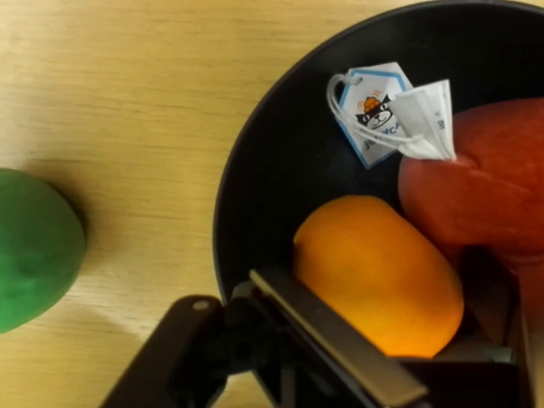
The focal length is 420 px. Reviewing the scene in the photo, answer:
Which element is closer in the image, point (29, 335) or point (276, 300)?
point (276, 300)

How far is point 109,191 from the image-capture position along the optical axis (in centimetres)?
23.1

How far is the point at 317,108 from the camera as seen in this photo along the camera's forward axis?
186 mm

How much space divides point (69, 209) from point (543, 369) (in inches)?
8.43

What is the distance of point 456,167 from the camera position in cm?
14.5

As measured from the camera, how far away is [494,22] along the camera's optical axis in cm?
14.0

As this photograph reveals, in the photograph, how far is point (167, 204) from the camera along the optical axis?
0.748ft

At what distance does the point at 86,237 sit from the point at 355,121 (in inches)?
6.32

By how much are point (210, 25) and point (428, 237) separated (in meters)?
0.140

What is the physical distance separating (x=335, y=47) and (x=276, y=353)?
0.108m

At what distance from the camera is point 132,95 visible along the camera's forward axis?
0.706 ft

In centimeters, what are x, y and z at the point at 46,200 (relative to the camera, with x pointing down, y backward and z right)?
(-0.2, -20.7, -10.7)

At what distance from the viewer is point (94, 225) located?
0.777 feet

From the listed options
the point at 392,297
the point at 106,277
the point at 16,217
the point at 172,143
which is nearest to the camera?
the point at 392,297

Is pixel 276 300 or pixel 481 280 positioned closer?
pixel 276 300

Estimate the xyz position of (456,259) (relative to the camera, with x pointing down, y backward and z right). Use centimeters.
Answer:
(2.1, -15.2, 7.0)

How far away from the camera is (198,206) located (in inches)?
8.90

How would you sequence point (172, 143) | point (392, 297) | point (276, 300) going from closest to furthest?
point (276, 300)
point (392, 297)
point (172, 143)

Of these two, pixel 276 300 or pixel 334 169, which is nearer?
pixel 276 300

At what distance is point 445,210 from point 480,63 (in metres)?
0.065

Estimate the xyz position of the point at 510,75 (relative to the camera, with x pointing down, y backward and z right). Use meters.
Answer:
(-0.053, -0.163, 0.098)

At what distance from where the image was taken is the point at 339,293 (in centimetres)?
14.1

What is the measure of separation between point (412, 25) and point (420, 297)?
0.321 ft
